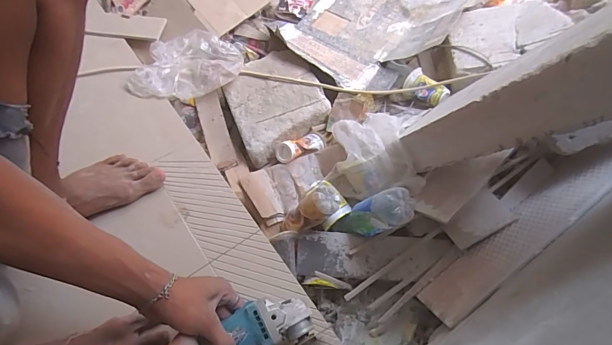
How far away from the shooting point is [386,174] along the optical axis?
641 millimetres

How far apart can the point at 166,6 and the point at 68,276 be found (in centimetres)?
73.9

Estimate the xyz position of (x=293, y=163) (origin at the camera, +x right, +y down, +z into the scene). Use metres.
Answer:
(-0.026, -0.018, 0.727)

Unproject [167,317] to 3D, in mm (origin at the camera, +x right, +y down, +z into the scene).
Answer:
(-168, 176, 427)

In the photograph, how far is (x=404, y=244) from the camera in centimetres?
62.8

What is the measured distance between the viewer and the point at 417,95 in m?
0.79

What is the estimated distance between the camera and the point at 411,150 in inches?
23.64

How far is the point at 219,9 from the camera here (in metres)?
0.88

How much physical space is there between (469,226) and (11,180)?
62.0 cm

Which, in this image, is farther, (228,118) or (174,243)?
(228,118)

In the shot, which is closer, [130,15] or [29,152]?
[29,152]

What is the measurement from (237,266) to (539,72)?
19.18 inches

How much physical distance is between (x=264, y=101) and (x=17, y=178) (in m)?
0.48

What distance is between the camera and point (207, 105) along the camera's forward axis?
78.4 cm

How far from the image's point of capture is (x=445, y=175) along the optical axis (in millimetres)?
665

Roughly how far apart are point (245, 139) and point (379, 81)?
1.118 feet

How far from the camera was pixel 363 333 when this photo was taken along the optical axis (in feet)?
1.97

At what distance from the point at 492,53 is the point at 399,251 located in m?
0.47

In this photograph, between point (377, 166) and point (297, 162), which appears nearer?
point (377, 166)

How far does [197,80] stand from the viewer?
2.603ft

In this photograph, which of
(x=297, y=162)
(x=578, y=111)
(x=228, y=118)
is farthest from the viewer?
(x=228, y=118)

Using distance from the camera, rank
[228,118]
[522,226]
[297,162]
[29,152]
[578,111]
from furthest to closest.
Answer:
[228,118]
[297,162]
[522,226]
[29,152]
[578,111]

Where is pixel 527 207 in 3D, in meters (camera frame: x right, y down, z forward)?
(0.367, 0.058, 0.589)
